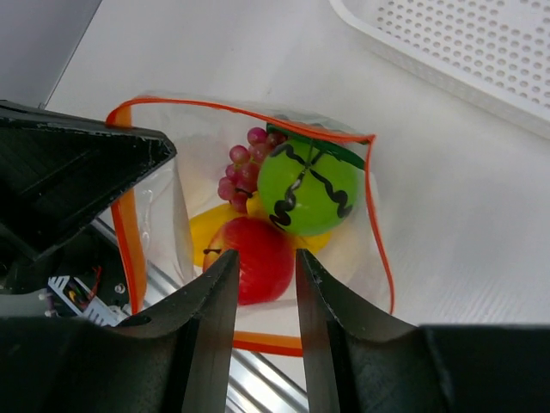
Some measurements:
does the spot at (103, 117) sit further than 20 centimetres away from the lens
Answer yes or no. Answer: yes
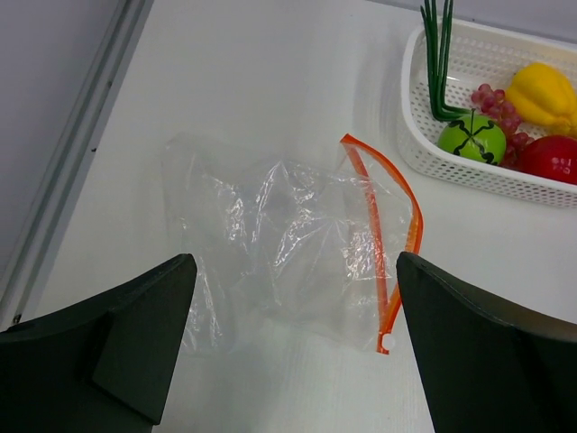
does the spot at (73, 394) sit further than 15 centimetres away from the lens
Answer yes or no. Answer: no
